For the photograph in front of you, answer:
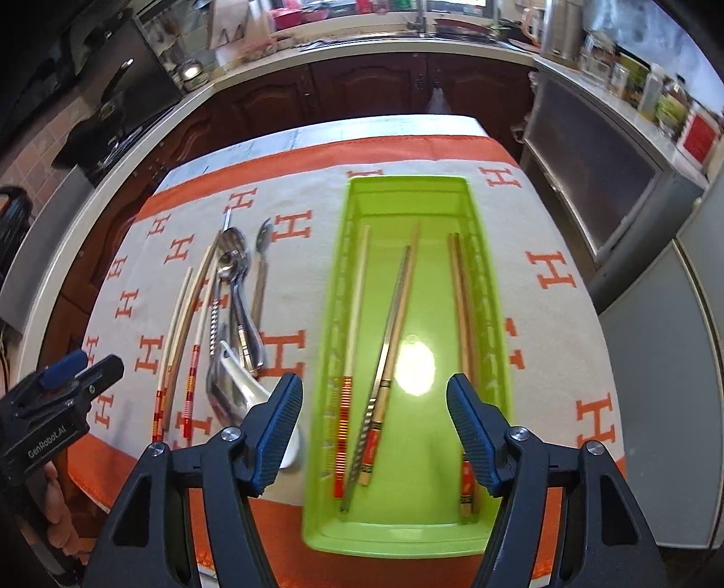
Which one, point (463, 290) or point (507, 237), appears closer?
point (463, 290)

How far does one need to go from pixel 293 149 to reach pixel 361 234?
256 mm

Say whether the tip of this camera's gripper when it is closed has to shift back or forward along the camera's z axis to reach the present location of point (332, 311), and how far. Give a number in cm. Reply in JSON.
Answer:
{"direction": "forward", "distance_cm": 5.8}

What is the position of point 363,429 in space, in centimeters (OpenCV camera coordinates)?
(-0.8, 8.2, 18.1)

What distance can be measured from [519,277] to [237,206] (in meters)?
0.350

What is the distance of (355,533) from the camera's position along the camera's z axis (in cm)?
14.2

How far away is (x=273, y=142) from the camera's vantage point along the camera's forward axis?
414 millimetres

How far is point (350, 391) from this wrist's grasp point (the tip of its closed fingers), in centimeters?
7.3

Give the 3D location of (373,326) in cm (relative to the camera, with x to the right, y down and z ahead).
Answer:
(-0.1, 1.2, 22.1)

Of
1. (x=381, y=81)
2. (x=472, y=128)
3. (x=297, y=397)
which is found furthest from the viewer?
(x=381, y=81)

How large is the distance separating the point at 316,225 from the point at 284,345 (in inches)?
5.40

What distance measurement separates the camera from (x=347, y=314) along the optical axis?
217mm

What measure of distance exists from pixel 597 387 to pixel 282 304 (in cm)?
29.3

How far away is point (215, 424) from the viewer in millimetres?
194

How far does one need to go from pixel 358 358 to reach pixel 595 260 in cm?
60.8

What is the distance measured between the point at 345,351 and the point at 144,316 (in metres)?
0.269

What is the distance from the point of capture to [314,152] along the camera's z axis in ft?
1.193

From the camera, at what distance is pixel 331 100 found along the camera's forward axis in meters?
0.718

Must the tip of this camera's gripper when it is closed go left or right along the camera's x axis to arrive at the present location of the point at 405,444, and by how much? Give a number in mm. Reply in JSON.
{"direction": "right", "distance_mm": 20}

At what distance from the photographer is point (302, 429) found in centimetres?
19.1

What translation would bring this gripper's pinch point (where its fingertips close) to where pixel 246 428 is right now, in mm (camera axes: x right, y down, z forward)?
(-42, 1, -52)

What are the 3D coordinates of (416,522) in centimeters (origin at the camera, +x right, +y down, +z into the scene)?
(2.9, 14.5, 14.8)

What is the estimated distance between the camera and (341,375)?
0.645 feet

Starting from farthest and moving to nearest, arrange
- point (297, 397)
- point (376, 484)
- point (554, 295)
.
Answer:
point (554, 295) > point (376, 484) > point (297, 397)

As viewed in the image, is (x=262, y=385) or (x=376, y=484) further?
(x=262, y=385)

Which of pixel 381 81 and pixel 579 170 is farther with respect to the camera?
pixel 381 81

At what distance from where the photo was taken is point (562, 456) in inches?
2.53
